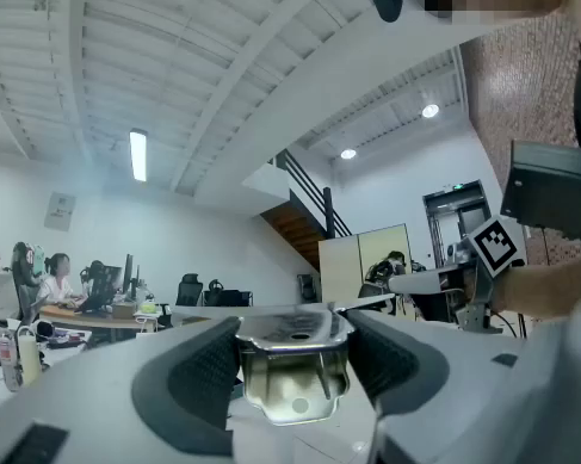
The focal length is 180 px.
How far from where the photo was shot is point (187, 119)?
2591 millimetres

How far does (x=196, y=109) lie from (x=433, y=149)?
10.139 meters

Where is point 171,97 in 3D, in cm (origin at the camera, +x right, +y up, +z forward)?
(-184.4, 206.1, 208.2)

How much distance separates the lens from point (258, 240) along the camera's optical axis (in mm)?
6526

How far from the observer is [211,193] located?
14.730 feet

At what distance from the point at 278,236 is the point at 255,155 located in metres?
4.461

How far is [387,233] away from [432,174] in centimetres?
604.8

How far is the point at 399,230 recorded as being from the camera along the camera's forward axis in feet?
12.919

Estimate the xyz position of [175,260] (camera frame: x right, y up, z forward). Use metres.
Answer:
(-3.122, -0.798, 4.455)

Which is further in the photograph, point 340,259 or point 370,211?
point 370,211

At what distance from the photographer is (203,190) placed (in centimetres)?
455.7

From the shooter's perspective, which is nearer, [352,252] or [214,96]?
[214,96]

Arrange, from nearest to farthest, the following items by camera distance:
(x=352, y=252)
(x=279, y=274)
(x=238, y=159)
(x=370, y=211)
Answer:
(x=238, y=159), (x=352, y=252), (x=279, y=274), (x=370, y=211)

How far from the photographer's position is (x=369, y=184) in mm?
9060

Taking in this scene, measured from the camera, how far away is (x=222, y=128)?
291.8 centimetres

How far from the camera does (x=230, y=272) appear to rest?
5.530m

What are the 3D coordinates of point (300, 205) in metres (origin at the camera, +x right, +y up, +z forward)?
(0.302, 0.834, 5.680)

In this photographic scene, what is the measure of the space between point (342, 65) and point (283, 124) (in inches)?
45.69

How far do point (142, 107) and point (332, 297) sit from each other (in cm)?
596.3

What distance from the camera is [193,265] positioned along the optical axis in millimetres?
4786

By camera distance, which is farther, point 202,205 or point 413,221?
point 413,221

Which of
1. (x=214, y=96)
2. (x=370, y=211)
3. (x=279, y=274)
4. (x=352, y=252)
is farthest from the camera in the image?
(x=370, y=211)

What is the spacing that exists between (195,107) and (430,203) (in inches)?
383.94
